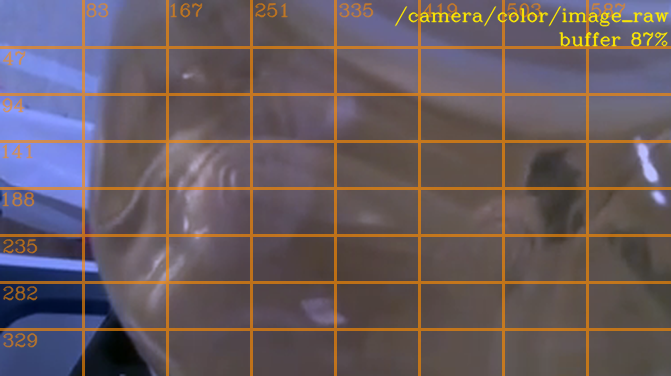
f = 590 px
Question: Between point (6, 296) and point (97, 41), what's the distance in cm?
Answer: 14.8

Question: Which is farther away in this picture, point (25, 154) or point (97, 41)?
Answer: point (97, 41)

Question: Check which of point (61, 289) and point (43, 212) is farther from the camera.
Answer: point (43, 212)

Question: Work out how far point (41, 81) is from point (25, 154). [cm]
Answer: 8.7

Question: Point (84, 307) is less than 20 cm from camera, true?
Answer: Yes.

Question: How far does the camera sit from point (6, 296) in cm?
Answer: 13.4

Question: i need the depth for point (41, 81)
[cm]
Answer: 22.3

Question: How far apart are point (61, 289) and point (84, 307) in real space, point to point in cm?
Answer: 0.7

